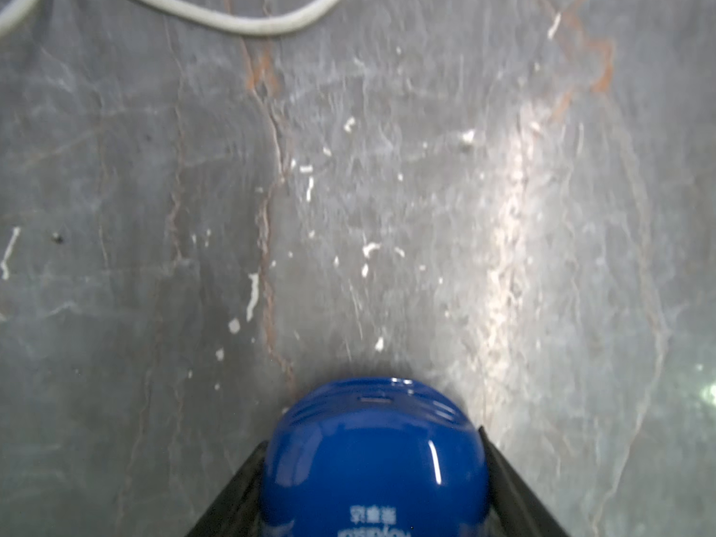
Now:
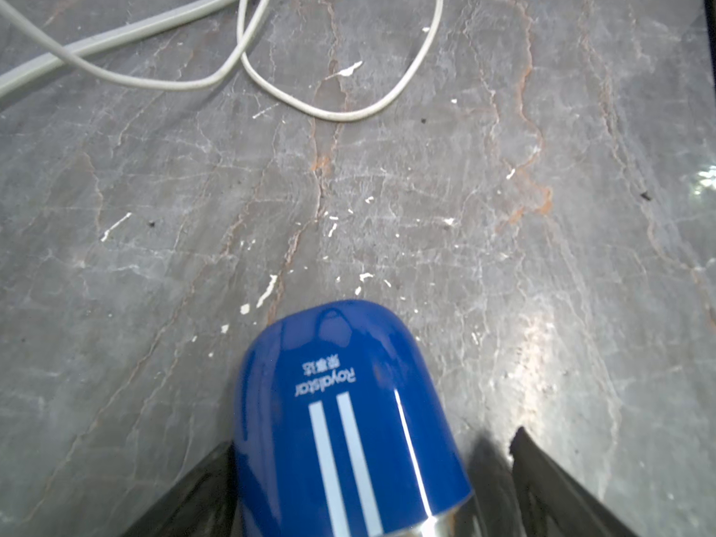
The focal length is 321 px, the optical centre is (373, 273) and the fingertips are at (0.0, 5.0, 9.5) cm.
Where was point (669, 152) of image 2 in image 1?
out of view
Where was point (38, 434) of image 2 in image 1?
[78, 502]
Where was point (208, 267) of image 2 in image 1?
[165, 283]
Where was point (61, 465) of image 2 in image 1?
[117, 521]
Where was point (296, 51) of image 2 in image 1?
out of view
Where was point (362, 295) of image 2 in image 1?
[371, 278]
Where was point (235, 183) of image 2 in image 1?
[143, 140]
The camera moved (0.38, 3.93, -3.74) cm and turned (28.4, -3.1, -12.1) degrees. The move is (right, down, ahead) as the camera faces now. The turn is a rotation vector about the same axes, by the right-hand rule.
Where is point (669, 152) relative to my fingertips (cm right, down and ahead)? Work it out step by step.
Match in image 1: out of view, so can't triangulate
Depth by eye: about 15.1 cm
Right of the camera: about 14.0 cm
Down from the camera: about -5.4 cm
Offset = (right, down, depth) - fingertips = (14.0, -5.4, 15.1) - (0.0, 5.0, 9.5) = (14.0, -10.4, 5.6) cm
If I closed now, would that point be between the fingertips? no
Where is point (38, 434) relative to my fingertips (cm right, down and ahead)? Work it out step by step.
Match in image 1: (78, 502)
Lens distortion: small
Without the rotation = (78, 502) rotated by (-28.4, 3.1, 12.1) degrees = (-153, 733)
Shift in y = 733 - 434 = 299 px
Pixels from centre = 733 - 273 = 460 px
Depth = (focal length * move down - pixels from centre * move ahead) / shift = (321 * 3.93 - 460 * (-3.74)) / 299 = (1261.53 - (-1720.4)) / 299 = 2981.93 / 299 = 10.0 cm
Right of the camera: about -10.5 cm
Down from the camera: about 4.7 cm
Offset = (right, down, depth) - fingertips = (-10.5, 4.7, 10.0) - (0.0, 5.0, 9.5) = (-10.5, -0.3, 0.5) cm
If I closed now, would that point be between the fingertips? no
